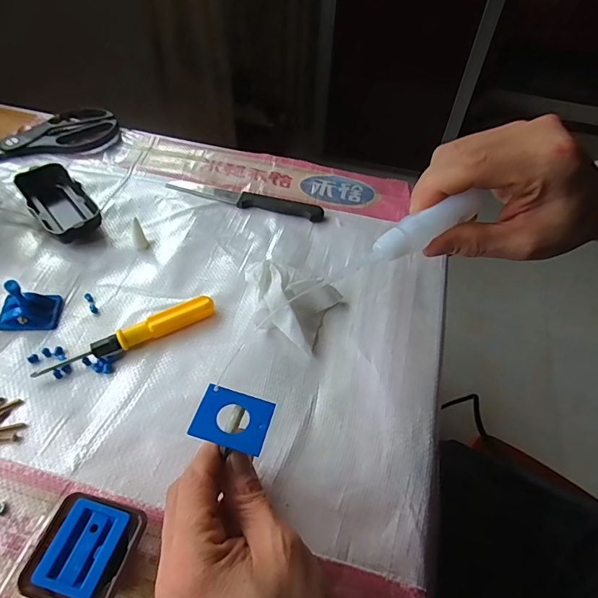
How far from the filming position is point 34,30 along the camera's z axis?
1.265 meters

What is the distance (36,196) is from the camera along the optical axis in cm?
45.6

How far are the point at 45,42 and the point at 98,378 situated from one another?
1432 mm

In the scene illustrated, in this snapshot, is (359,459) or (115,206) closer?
(359,459)

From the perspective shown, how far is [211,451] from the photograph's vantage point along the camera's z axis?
0.758 feet

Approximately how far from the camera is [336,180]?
0.501 m

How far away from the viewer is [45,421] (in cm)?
31.2

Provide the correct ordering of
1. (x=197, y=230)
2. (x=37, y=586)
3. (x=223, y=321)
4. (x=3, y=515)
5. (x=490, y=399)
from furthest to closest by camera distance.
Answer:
(x=490, y=399) > (x=197, y=230) > (x=223, y=321) > (x=3, y=515) > (x=37, y=586)

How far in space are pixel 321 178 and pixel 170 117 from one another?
130.9 cm

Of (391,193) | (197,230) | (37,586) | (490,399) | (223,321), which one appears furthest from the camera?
(490,399)

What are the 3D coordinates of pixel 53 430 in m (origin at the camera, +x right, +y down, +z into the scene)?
(-0.179, 0.095, 0.308)

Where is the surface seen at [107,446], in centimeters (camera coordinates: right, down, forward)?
(-13.6, 10.5, 30.1)

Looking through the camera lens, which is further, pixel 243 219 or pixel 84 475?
pixel 243 219

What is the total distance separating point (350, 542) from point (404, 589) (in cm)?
3.9

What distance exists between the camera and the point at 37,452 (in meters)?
0.297

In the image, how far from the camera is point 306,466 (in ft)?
0.977

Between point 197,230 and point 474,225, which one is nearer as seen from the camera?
point 474,225

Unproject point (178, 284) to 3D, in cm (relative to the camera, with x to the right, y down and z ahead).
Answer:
(-11.2, -1.3, 39.1)

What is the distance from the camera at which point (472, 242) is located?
0.820ft

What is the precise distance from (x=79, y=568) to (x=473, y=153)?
1.033ft

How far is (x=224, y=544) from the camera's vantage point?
20.2 centimetres

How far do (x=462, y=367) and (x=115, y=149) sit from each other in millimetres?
1488

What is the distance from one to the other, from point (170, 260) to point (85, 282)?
0.079 m
